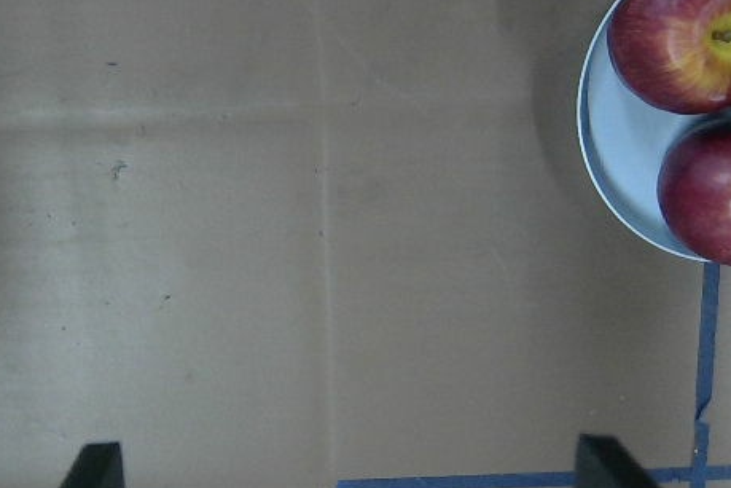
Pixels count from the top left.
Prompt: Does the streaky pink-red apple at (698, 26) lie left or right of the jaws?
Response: Going by the photo, right.

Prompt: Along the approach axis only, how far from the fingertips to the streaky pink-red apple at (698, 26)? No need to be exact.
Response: Around 20 centimetres to go.

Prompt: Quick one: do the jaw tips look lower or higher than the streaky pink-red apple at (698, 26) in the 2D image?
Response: The jaw tips are lower in the 2D image.

